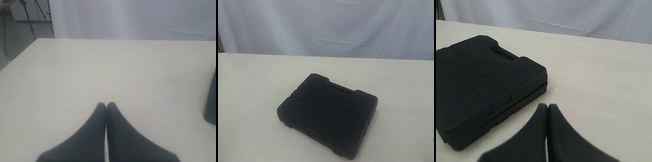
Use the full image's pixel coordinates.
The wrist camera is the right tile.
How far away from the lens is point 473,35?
0.64 metres

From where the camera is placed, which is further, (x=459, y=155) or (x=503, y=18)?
(x=503, y=18)

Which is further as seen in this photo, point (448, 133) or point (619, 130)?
point (619, 130)

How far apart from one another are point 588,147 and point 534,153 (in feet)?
0.07

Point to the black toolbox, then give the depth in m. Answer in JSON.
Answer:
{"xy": [480, 88], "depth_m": 0.308}

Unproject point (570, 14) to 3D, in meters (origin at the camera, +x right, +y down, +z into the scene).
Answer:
(0.155, -0.339, 0.958)

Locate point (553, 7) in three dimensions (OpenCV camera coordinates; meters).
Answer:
(0.056, -0.380, 0.956)

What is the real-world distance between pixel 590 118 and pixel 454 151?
0.24 meters

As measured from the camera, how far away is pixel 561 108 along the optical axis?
1.127 feet

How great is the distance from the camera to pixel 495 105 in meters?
0.29

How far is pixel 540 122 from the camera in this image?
8.8cm

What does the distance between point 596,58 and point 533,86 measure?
261 millimetres

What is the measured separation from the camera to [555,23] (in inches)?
39.65

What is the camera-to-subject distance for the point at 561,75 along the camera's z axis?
43.6 centimetres

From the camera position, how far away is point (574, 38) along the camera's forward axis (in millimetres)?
638

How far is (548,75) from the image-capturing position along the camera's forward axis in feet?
1.44

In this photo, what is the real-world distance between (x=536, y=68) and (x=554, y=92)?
0.07m
